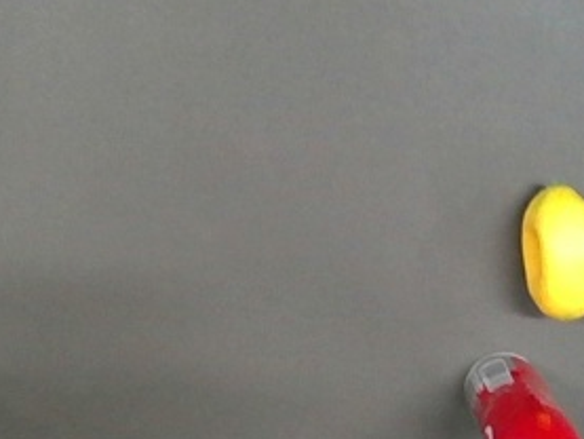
the surface at 477,433 z-depth (cm) = 57.5
depth reading for the surface at 81,216 (cm) = 55.4
the surface at 477,433 ↔ the surface at 580,247 distance (cm) = 16.1
camera-to-surface at 292,167 distance (cm) = 54.5
sensor-to-surface at 580,247 distance (cm) = 50.1
range the surface at 292,167 to the surface at 81,216 (cm) = 14.7
